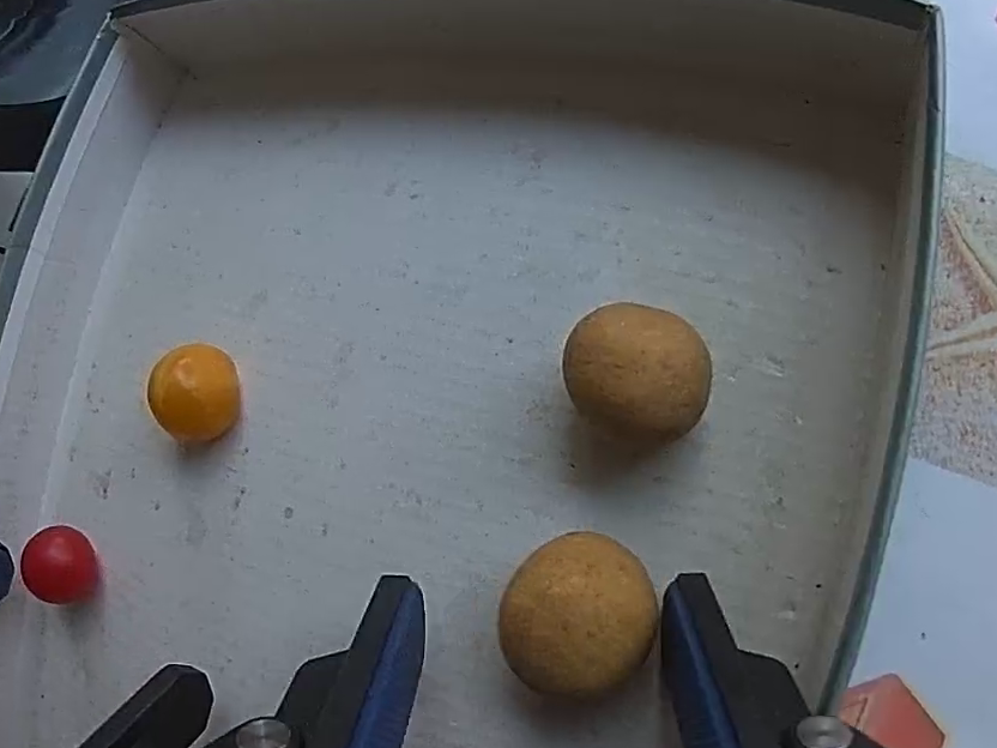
**If only the left half of the picture were kept, would the orange at pixel (194, 380) be cropped out?
Options: yes | no**
no

**Moving from the orange at pixel (194, 380) to the tan round fruit at pixel (580, 602), does the horizontal pixel coordinate increase?
Options: yes | no**
yes

